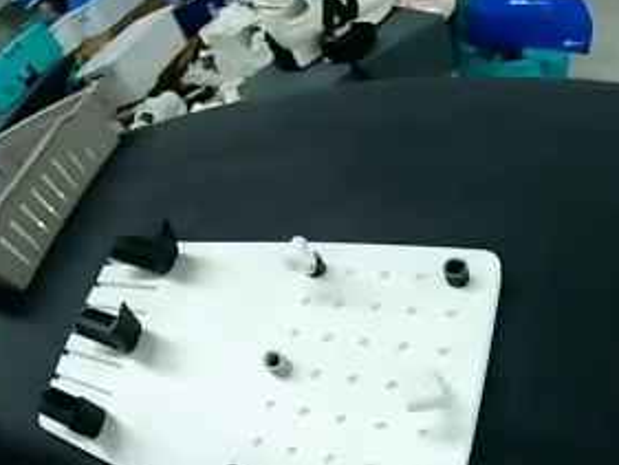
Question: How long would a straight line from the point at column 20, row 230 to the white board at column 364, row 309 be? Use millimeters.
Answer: 384 millimeters

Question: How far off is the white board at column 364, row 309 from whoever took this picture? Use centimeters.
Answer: 23.4 centimeters

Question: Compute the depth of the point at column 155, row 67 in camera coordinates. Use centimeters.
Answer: 170.2 centimeters

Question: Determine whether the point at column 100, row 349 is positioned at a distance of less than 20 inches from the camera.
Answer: Yes

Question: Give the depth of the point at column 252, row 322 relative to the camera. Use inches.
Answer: 10.2 inches

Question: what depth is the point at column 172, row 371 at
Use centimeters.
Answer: 26.1 centimeters

